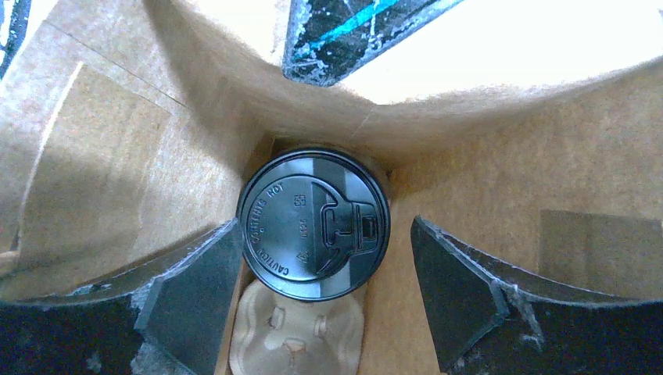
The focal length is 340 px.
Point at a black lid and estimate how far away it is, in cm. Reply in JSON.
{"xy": [311, 207], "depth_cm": 17.8}
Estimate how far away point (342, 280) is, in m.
0.182
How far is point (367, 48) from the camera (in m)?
0.078
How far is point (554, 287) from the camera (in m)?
0.075
